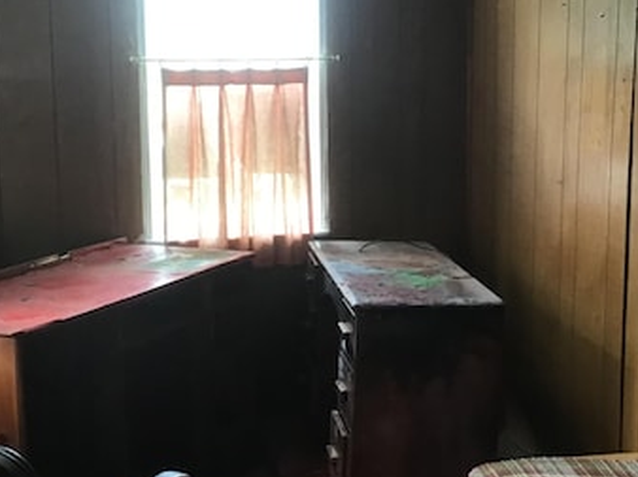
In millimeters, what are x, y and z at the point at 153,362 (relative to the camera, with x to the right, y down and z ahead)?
(-560, 422, 3271)

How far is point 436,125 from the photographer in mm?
3969

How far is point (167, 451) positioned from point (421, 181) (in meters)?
1.51

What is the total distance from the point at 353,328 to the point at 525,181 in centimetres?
105

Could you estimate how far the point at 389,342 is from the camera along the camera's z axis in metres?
2.83

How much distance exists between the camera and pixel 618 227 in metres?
2.93

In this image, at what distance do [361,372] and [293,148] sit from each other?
1.27 metres

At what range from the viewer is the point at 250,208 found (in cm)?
381

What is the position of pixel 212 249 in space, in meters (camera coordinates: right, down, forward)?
(-0.41, 0.04, 3.65)

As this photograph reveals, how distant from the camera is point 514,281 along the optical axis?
3669mm

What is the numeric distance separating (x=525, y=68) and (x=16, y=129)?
1908 millimetres

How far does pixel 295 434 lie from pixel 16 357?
5.39 feet

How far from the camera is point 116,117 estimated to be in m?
3.67

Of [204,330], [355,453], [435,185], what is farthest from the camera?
[435,185]

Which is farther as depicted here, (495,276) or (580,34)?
(495,276)

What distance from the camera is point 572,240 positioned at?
10.5 feet

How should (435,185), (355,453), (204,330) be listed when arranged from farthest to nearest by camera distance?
1. (435,185)
2. (204,330)
3. (355,453)

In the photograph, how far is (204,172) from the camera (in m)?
3.75

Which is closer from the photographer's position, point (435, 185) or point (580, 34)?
point (580, 34)

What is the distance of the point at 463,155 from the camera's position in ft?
13.2

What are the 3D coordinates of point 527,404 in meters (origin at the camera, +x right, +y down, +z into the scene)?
(0.79, 0.63, 3.60)

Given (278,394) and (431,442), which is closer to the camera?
(431,442)

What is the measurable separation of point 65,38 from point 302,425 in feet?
5.93
